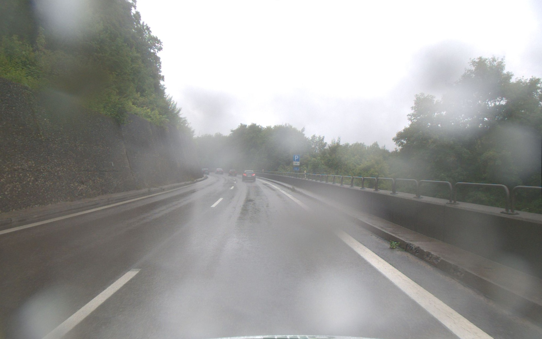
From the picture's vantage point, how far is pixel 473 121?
2988cm

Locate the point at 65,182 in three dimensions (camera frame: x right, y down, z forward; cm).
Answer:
(-815, 58, 1764)

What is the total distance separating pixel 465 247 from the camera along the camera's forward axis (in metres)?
8.04

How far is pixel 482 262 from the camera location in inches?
272

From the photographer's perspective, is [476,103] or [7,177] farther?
[476,103]

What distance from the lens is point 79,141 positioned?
20407 millimetres

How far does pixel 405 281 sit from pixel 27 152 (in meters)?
13.5

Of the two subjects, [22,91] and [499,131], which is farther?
[499,131]

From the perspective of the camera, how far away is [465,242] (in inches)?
317

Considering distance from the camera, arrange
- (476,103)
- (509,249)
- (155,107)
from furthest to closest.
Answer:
(155,107) > (476,103) > (509,249)

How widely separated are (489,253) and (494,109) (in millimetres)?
25177

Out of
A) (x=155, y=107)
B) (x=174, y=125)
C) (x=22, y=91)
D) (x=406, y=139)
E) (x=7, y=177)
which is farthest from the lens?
(x=174, y=125)

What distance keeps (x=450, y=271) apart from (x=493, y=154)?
75.9 feet

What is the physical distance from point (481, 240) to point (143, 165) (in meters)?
27.0

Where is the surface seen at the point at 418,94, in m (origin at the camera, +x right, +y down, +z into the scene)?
(10.50, -5.03, 33.47)

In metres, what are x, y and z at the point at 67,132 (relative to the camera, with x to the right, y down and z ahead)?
(-8.87, -1.39, 19.49)

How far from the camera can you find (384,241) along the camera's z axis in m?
9.95

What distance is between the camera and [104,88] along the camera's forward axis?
107 ft

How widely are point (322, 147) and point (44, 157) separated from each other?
63.2m

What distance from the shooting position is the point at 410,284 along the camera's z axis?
6102 millimetres

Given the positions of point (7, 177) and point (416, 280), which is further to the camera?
point (7, 177)

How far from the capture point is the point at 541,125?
29.5 meters

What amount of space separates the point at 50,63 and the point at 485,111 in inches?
1097
